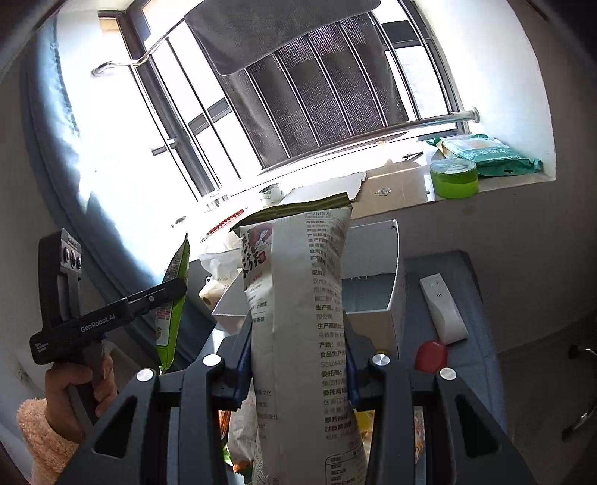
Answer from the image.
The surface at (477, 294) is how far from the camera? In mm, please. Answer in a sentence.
From where the picture was taken, the surface at (477, 294) is about 300 mm away.
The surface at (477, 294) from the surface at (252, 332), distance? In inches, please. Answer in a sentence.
As the crow flies, the surface at (477, 294) to the surface at (252, 332) is 15.5 in.
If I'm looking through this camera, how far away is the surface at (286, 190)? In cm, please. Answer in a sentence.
Measured from the camera, the surface at (286, 190) is 79.3 cm away.
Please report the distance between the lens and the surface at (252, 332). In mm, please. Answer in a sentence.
The distance from the camera to the surface at (252, 332) is 92 mm.
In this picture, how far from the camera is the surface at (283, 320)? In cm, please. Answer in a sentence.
Along the camera's viewing axis, the surface at (283, 320) is 8.7 cm out.
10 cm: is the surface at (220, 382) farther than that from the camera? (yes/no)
No.
